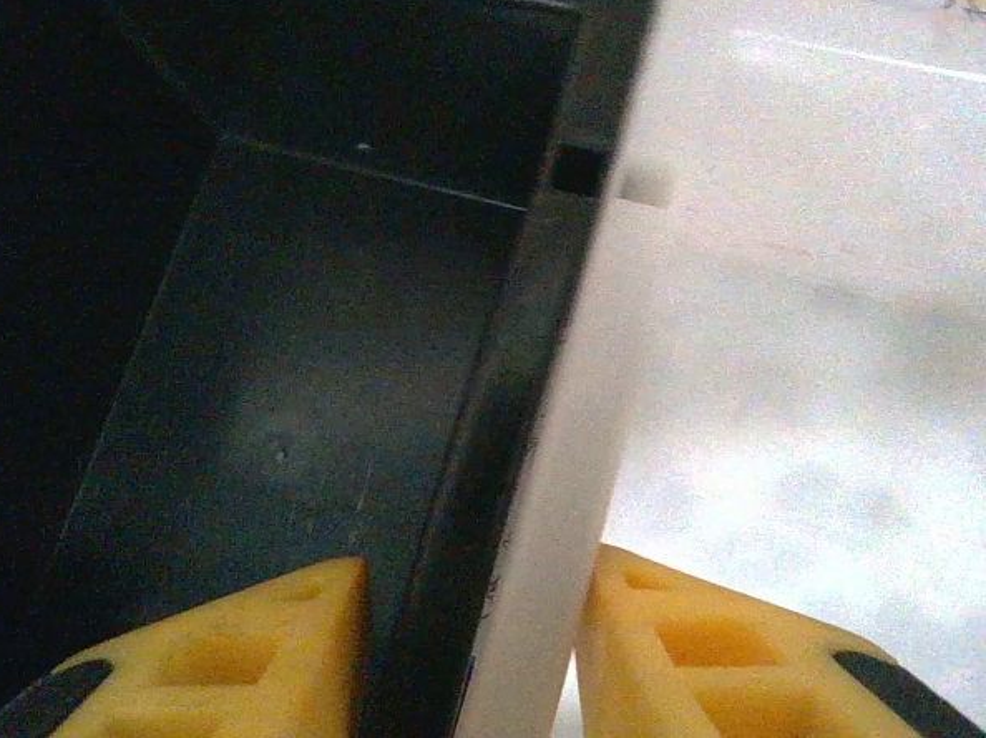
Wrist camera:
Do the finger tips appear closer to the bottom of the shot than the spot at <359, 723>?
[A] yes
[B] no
B
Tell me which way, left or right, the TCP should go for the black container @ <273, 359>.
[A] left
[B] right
A
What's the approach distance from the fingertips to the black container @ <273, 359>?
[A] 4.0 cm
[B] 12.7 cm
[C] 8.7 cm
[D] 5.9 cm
D
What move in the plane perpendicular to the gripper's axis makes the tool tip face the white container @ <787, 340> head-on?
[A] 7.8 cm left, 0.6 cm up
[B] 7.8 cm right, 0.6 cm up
B
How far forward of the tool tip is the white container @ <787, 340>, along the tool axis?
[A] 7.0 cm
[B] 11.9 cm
A
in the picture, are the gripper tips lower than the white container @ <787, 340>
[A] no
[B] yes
B
